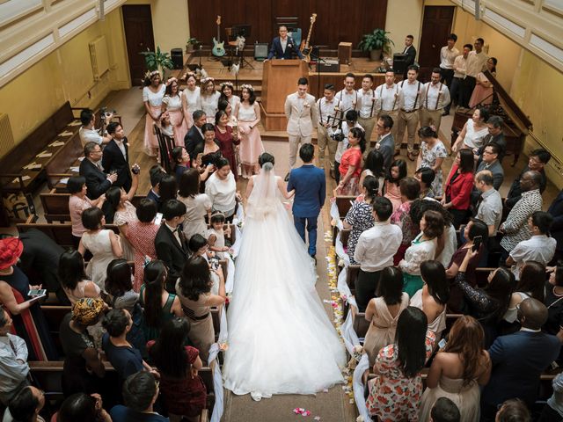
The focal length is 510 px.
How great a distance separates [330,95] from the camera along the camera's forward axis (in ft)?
24.4

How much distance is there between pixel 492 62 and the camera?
9992mm

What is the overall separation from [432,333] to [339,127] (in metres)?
4.65

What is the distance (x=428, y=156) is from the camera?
21.0ft

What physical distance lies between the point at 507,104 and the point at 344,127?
4005 millimetres

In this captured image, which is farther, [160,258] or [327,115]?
[327,115]

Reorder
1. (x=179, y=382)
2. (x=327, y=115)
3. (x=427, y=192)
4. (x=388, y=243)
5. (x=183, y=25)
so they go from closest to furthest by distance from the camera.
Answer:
(x=179, y=382), (x=388, y=243), (x=427, y=192), (x=327, y=115), (x=183, y=25)

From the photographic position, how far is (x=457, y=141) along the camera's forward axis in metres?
7.21

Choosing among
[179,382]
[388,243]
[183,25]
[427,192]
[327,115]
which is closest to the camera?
[179,382]

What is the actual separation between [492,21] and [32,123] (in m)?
7.58

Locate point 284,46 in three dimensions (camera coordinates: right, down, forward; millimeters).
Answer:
(58, -3127, 9625)

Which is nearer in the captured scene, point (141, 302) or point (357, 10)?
point (141, 302)

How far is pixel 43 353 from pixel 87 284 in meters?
0.95

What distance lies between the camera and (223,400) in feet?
13.8

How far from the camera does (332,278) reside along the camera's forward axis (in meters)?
6.02

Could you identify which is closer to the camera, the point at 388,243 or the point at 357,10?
the point at 388,243

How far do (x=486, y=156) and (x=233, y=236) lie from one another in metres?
3.02

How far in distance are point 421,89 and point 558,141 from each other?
241cm

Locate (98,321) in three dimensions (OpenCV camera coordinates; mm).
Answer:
(-1230, 740, 3404)

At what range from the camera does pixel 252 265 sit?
5.38 meters

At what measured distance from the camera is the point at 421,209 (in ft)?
15.0

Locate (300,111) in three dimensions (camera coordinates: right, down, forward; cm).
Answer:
(28, -149, 758)

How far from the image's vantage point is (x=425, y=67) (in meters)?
12.9
